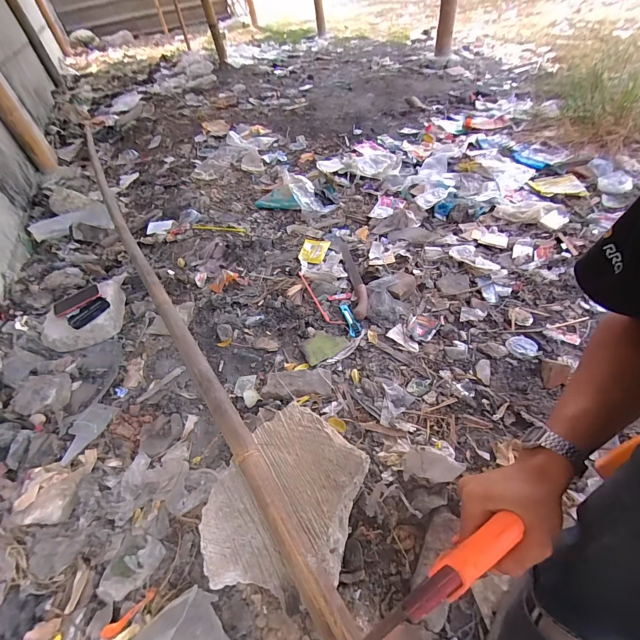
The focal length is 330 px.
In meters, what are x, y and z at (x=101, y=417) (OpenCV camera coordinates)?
(-0.517, 0.231, 0.791)

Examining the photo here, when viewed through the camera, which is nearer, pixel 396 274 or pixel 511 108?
pixel 396 274

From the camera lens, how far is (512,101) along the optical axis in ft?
5.995

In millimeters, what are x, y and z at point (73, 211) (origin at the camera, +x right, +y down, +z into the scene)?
(-1005, -443, 1364)

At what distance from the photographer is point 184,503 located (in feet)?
2.061

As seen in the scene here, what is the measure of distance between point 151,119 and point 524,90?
2228 mm

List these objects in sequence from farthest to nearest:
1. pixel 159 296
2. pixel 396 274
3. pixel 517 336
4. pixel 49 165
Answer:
1. pixel 49 165
2. pixel 396 274
3. pixel 159 296
4. pixel 517 336

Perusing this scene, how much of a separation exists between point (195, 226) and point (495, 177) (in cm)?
123.3

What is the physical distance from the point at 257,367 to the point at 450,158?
1.264m

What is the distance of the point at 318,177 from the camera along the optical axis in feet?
4.814

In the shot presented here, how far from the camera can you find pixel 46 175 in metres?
1.721

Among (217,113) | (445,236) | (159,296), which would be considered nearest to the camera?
(159,296)

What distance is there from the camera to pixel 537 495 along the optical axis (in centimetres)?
33.5

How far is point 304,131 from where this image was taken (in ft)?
5.964

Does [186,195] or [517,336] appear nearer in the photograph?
[517,336]

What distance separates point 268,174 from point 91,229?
776mm

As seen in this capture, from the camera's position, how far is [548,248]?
3.458 ft

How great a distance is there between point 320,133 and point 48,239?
4.476 feet

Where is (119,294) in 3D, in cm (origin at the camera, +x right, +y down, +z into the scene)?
(-62.0, -7.9, 103.2)

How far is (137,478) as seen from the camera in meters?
0.686

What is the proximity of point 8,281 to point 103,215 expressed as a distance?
1.562 ft

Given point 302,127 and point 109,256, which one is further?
point 302,127

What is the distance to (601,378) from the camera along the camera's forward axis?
1.209ft
